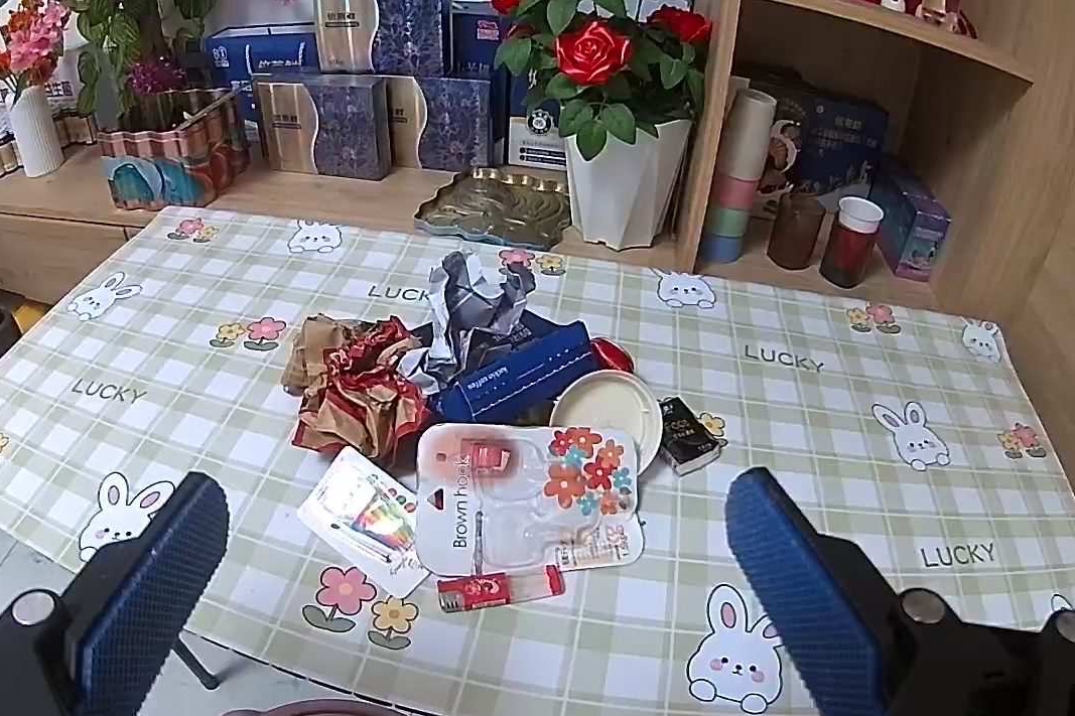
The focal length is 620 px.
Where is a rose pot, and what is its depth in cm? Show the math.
Location: (621, 194)
Endpoints: (570, 192), (676, 181)
Span in pixels = sqrt((676 - 570)^2 + (192 - 181)^2) = 107 px
True span ≈ 13.8 cm
Depth = focal length * true span / span in pixels = 620 * 13.8 / 107 = 80.0 cm
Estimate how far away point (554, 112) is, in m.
0.97
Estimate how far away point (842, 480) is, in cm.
46.8
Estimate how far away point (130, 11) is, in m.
0.94
